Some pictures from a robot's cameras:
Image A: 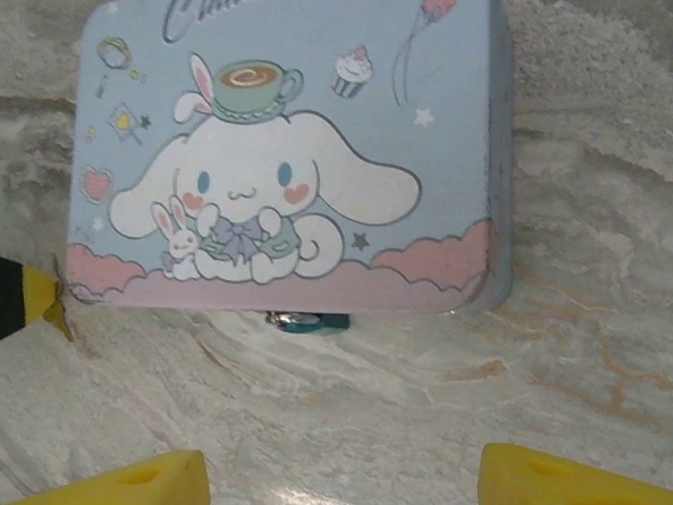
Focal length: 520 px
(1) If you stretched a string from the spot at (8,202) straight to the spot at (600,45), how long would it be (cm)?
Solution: 37.2 centimeters
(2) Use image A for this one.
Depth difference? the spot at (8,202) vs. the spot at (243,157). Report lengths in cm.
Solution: 17.8 centimeters
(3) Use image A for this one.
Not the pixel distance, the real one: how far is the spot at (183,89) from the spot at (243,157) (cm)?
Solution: 4.2 centimeters
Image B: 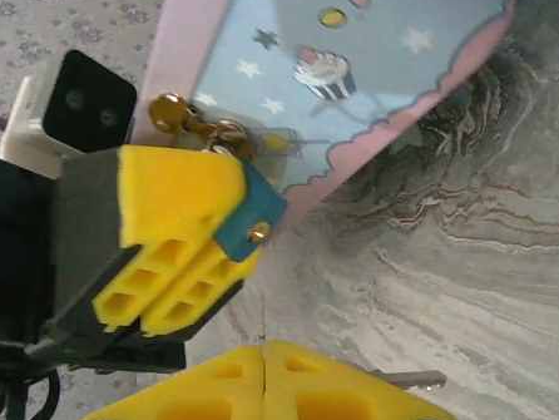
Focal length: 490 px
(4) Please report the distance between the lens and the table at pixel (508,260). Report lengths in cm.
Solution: 15.7 centimeters
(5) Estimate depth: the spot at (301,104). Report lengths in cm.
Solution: 14.2 centimeters
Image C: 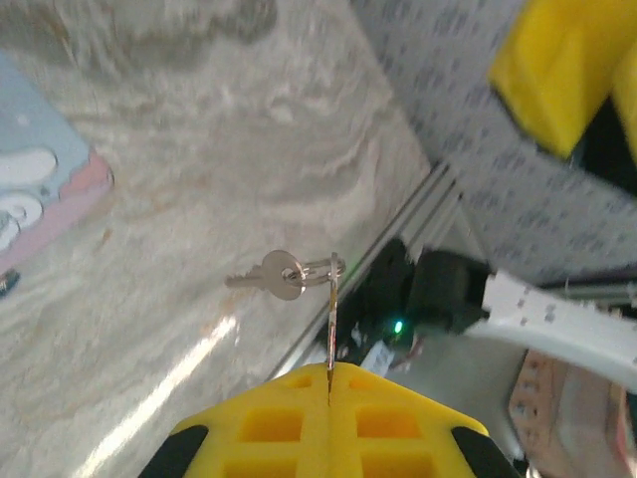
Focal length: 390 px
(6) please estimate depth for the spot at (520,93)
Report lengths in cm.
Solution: 11.8 centimeters
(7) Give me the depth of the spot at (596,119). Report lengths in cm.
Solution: 13.5 centimeters
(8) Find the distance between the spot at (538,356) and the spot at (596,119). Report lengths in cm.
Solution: 74.9 centimeters
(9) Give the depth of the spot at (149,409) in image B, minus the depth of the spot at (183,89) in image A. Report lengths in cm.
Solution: -13.0 centimeters
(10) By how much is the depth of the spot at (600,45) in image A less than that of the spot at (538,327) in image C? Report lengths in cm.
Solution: 16.8 centimeters
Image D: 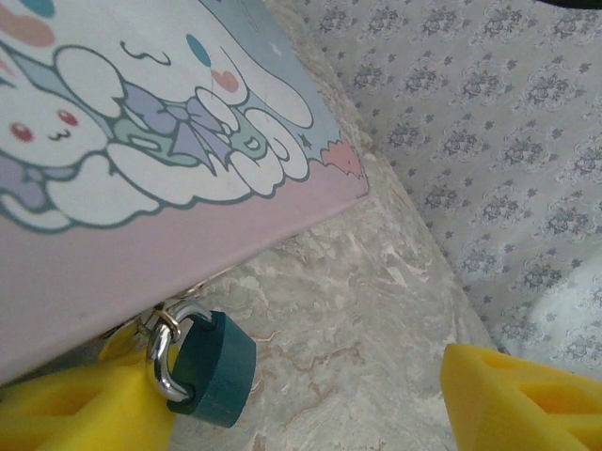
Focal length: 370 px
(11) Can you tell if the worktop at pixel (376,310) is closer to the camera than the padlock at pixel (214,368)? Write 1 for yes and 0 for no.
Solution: 0
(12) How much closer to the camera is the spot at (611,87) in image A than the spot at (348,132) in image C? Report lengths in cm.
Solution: 31.7 centimeters
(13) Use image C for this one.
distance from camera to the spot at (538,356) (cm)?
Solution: 75.4 centimeters
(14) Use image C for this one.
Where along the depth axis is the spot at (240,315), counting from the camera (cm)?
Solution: 37.9 centimeters
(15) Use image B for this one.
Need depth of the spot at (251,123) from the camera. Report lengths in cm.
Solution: 15.4 centimeters
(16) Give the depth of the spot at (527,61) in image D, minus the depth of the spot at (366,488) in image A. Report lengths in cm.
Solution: 28.4 centimeters
